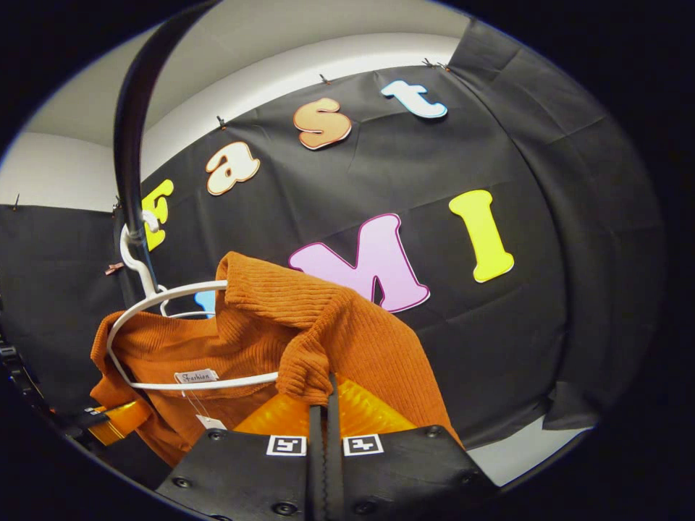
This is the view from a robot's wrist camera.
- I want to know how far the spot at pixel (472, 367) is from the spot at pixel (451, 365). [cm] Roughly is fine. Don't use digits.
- eight centimetres
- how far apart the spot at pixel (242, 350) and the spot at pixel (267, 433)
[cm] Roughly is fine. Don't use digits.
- nine centimetres
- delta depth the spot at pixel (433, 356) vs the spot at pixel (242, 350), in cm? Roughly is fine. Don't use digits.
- forty-three centimetres
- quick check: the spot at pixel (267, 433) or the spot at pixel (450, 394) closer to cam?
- the spot at pixel (267, 433)
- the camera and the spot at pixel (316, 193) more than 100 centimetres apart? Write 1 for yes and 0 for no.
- 0
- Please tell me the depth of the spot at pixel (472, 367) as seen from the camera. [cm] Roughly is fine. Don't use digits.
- fifty-six centimetres
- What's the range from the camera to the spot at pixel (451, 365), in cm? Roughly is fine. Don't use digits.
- fifty-seven centimetres
